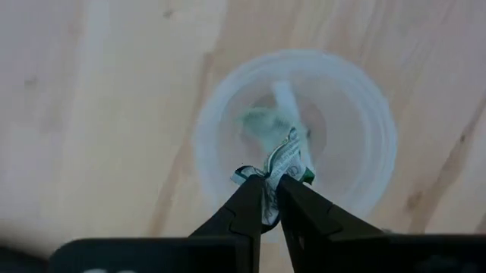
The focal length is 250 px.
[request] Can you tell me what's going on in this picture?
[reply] A dark gripper holds a small crumpled white and dark green item above a round, whitish container on a light wooden surface.
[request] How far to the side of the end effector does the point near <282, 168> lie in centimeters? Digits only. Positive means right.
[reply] 0.6
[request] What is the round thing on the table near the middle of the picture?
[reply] A whitish bowl or tub
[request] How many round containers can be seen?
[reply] There is one round container.
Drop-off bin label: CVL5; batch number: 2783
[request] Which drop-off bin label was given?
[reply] CVL5
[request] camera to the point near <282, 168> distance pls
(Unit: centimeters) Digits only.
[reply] 10.6
